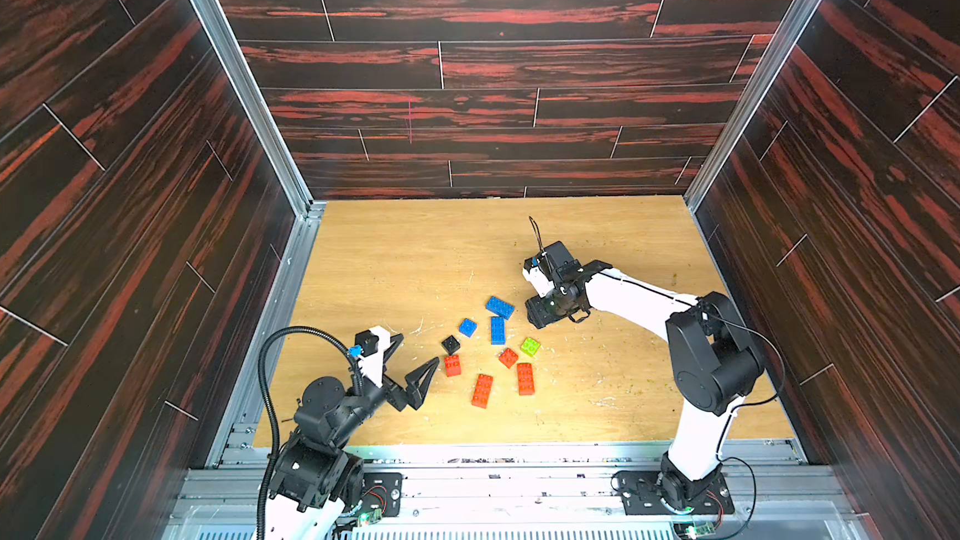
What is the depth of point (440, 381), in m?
0.89
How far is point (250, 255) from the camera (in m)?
0.99
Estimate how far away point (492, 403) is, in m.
0.86
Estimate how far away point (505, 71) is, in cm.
92.2
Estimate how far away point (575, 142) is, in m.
1.07
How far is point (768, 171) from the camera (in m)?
0.93
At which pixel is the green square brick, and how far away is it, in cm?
(529, 346), 92.4 cm
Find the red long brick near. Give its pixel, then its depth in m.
(480, 398), 0.850 m
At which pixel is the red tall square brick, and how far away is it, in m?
(454, 363), 0.879 m
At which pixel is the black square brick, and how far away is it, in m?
(450, 344), 0.924 m
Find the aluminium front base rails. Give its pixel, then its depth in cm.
(451, 491), 76.2 cm
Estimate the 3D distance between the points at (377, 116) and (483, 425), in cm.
76.3
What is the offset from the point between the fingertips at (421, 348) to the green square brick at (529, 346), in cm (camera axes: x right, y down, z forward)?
22.1, 4.2, 18.3
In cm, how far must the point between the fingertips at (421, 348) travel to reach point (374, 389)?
11.5
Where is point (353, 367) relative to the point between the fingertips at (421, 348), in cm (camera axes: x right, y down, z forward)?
-9.1, 0.1, -10.9
